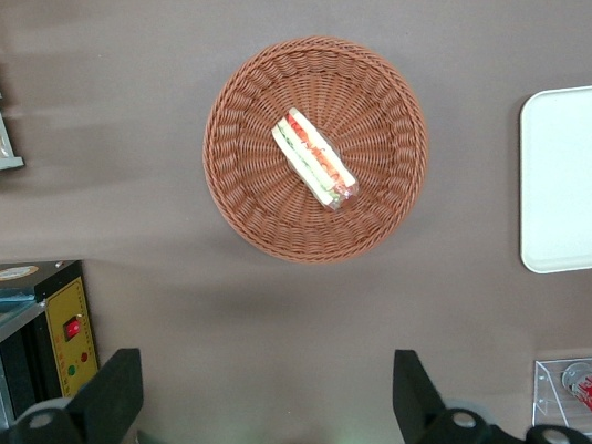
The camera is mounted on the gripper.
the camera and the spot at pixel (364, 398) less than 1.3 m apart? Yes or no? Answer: Yes.
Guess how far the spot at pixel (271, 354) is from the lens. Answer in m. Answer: 0.684 m.
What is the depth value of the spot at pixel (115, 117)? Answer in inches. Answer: 24.0 in.
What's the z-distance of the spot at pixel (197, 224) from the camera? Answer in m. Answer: 0.640 m.
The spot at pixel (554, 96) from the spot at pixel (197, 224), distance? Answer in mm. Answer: 540 mm.
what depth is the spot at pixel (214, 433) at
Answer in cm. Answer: 71.7 cm.
